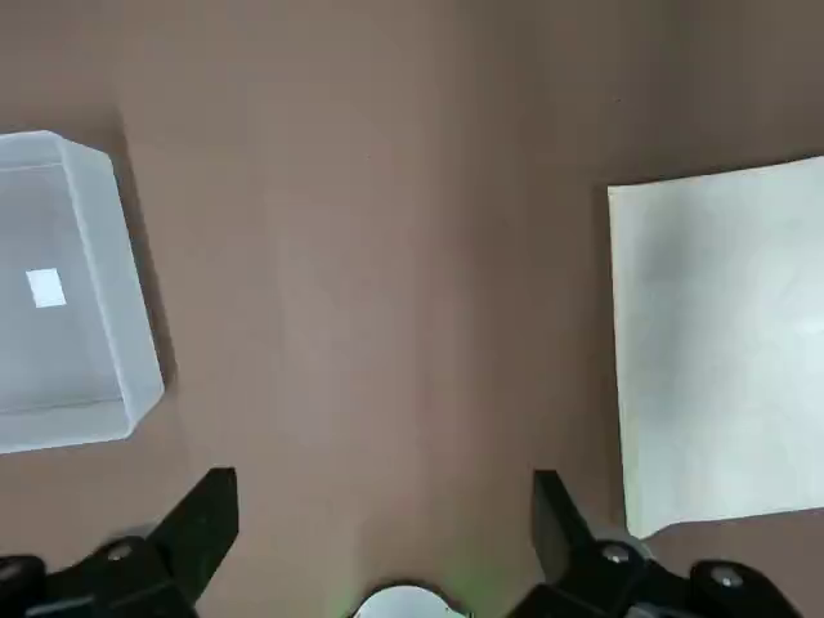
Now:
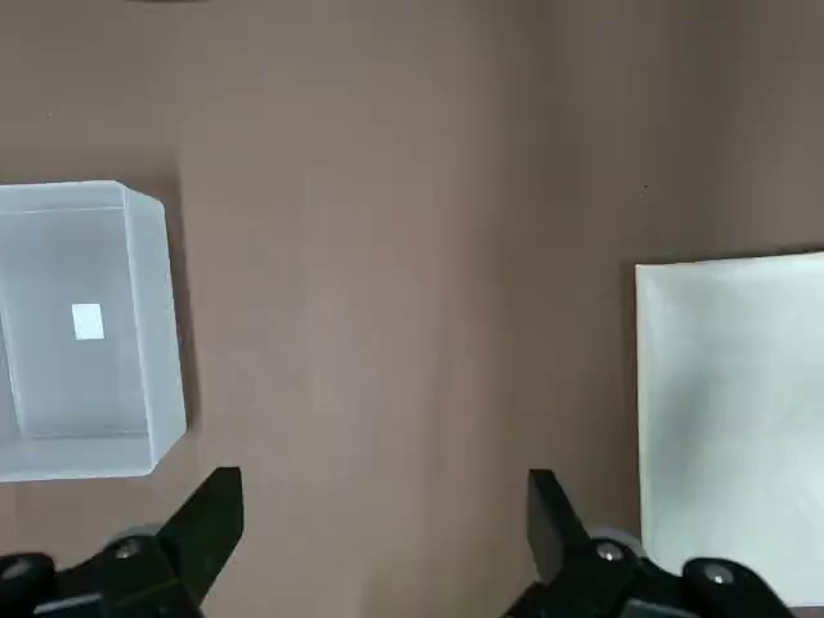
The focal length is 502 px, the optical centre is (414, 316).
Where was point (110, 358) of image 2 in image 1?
[74, 325]
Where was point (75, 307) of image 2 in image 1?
[29, 273]
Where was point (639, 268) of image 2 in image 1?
[611, 190]
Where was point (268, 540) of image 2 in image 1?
[258, 492]
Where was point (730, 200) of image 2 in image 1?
[700, 114]
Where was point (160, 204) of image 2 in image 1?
[105, 156]
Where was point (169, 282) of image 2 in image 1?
[126, 241]
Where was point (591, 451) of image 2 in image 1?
[571, 379]
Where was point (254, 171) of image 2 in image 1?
[202, 115]
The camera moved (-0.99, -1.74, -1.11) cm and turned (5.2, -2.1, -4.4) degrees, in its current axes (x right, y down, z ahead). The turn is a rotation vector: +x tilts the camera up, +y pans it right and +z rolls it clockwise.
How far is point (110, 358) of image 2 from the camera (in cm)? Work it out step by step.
Match in image 1: (74, 325)
Lens distortion: small
Corrected for the turn = (74, 325) rotated by (-5.2, 2.1, 4.4) degrees = (98, 345)
Shift in y = 345 - 358 = -13 px
Pixels from centre = 345 - 316 = 29 px
Depth = (focal length · move down - pixels from centre · move ahead) / shift = (502 · (-1.74) - 29 · (-1.11)) / (-13) = (-873.48 - (-32.19)) / (-13) = -841.29 / (-13) = 64.7 cm
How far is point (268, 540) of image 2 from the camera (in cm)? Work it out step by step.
Match in image 1: (258, 492)
Lens distortion: small
Corrected for the turn = (258, 492) rotated by (-5.2, 2.1, 4.4) degrees = (258, 530)
Shift in x = 258 - 268 = -10 px
Pixels from centre = 258 - 414 = -156 px
Depth = (focal length · move right - pixels from centre · move ahead) / shift = (502 · (-0.99) - (-156) · (-1.11)) / (-10) = (-496.98 - 173.16) / (-10) = -670.14 / (-10) = 67.0 cm
